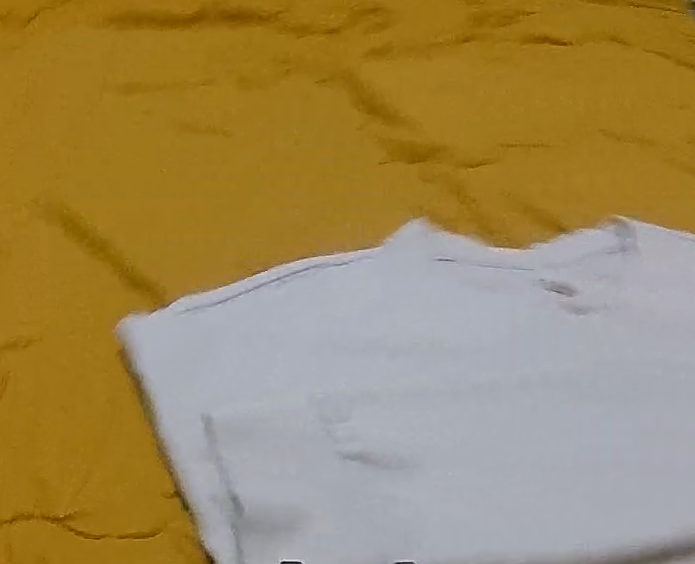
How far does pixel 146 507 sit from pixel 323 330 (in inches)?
5.72

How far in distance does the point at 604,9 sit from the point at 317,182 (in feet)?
2.669

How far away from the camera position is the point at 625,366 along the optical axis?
0.402 meters

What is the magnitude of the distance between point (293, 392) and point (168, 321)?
8.4cm

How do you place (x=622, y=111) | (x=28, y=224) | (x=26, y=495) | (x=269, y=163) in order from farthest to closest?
1. (x=622, y=111)
2. (x=269, y=163)
3. (x=28, y=224)
4. (x=26, y=495)

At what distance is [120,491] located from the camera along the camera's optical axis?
0.318m

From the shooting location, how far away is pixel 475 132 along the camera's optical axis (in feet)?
2.165

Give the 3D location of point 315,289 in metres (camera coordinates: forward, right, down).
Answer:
(0.442, -0.019, 0.004)

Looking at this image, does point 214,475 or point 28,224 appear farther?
point 28,224

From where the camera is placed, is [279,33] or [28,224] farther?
[279,33]

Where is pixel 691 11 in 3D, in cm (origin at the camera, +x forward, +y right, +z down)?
(128.8, 65.8, -55.3)

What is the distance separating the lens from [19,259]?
465 mm

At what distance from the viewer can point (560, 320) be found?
440 mm

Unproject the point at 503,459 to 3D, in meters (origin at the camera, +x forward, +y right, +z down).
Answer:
(0.328, 0.071, 0.080)

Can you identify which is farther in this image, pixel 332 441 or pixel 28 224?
pixel 28 224

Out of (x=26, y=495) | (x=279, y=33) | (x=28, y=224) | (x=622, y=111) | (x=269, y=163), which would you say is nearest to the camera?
(x=26, y=495)

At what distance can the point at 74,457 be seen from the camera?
333 mm

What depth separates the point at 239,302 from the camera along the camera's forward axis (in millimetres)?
423

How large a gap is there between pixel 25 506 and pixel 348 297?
21.9 centimetres

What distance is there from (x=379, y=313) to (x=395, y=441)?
10.6 cm

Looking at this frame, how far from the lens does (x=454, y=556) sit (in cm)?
27.1

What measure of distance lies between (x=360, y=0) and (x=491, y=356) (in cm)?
78.5

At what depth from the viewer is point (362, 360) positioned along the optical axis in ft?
1.292
